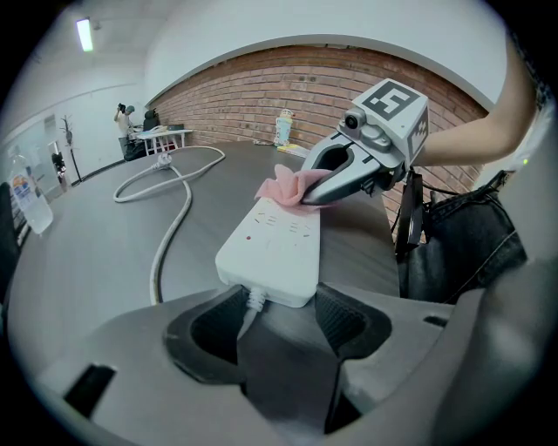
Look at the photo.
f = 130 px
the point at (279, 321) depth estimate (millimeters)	92
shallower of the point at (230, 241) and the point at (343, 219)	point at (230, 241)
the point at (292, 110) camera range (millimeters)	696
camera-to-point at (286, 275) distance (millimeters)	95
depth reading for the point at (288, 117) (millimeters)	636
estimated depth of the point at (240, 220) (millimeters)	181
